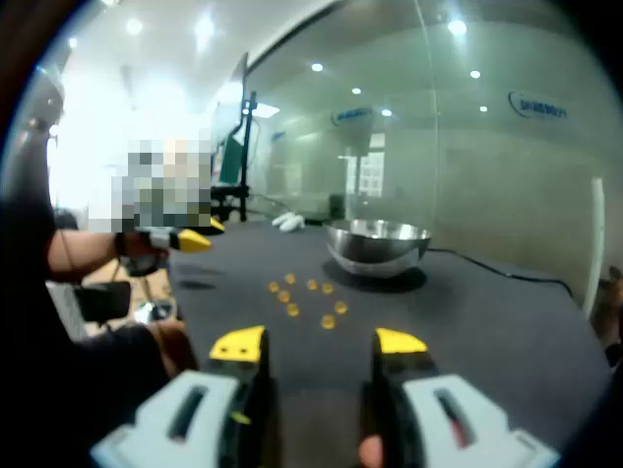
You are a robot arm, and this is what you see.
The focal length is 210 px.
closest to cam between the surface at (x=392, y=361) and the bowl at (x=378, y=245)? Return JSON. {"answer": "surface at (x=392, y=361)"}
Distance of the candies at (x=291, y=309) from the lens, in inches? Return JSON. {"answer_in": 10}
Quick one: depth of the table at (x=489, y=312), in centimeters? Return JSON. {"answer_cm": 21}
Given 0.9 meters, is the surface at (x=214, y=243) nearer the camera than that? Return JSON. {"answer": true}
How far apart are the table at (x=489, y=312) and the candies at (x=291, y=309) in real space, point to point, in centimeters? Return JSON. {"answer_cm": 30}
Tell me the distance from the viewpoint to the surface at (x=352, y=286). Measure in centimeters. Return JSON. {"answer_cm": 33}
